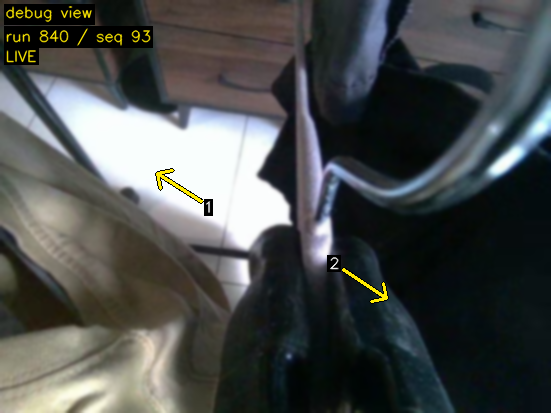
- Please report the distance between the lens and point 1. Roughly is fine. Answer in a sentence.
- That's 85 centimeters.
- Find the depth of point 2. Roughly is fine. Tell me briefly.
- Maybe 7 centimeters.
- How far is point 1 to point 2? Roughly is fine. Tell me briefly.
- 86 centimeters or so.
